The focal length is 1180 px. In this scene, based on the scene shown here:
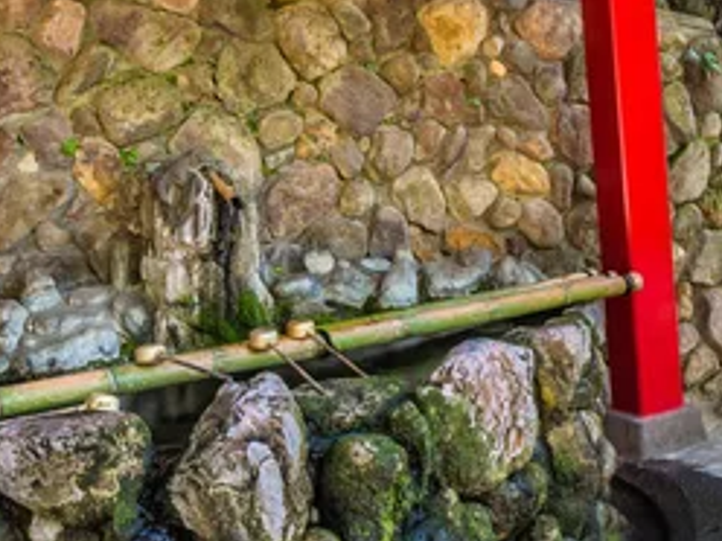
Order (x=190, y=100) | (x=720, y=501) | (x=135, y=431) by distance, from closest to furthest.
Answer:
1. (x=135, y=431)
2. (x=720, y=501)
3. (x=190, y=100)

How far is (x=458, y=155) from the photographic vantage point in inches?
203

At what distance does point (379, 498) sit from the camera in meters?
3.23

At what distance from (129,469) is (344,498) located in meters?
0.57

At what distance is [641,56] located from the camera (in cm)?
458

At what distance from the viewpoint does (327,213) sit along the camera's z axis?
4994 mm

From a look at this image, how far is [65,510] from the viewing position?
324cm

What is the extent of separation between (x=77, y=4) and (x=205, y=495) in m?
2.39

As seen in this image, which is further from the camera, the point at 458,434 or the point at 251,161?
the point at 251,161

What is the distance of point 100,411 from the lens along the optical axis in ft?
11.1

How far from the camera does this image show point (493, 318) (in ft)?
14.0

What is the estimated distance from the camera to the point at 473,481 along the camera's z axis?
11.3 feet

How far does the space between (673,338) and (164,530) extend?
235 centimetres

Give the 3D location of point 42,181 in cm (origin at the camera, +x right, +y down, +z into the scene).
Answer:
(-119, -34, 471)

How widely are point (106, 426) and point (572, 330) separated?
1481 mm

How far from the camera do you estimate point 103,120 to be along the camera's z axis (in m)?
4.77

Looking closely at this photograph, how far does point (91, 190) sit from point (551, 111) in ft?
6.47

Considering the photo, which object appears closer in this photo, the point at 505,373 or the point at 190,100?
the point at 505,373

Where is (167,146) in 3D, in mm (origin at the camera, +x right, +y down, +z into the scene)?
(-748, -491, 4831)

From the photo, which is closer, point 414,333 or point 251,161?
point 414,333

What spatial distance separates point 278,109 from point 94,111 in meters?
0.71

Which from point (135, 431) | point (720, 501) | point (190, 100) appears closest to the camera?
point (135, 431)

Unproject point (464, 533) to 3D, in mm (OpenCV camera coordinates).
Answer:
(296, 744, 3365)
